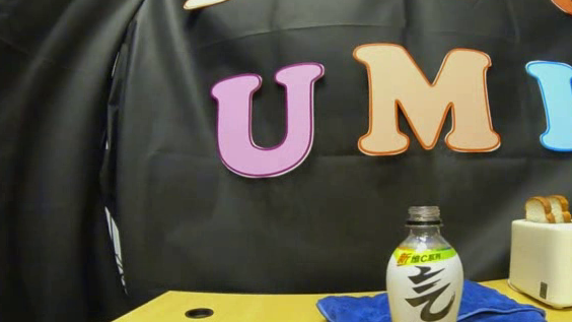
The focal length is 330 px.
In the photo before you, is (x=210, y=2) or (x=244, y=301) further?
(x=210, y=2)

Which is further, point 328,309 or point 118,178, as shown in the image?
point 118,178

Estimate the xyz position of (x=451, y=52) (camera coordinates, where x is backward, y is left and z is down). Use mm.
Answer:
(-709, -393, -332)

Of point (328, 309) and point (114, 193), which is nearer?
point (328, 309)

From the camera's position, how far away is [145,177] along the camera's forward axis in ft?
2.458

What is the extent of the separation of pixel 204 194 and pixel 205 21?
0.548 metres

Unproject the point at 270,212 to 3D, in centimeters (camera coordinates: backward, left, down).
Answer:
(-72.0, 3.7, 12.9)

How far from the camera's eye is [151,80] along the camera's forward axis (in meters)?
0.799

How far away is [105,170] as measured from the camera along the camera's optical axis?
741 mm

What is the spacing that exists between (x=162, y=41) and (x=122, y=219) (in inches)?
21.34

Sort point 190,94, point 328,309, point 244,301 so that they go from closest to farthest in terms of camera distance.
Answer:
1. point 328,309
2. point 244,301
3. point 190,94

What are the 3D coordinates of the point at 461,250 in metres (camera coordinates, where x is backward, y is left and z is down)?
(-0.631, -0.396, 0.226)

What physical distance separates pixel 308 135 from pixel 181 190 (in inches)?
13.07

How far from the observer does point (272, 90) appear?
775 millimetres

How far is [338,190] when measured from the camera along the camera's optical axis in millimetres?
699

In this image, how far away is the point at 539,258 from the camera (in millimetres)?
404

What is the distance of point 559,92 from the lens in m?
0.653

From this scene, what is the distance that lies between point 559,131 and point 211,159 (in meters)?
0.900

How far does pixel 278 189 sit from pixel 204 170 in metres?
0.188

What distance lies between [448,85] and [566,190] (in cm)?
44.9

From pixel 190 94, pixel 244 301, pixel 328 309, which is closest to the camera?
pixel 328 309

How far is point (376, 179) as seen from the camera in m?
0.691

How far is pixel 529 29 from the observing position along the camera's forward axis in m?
0.702
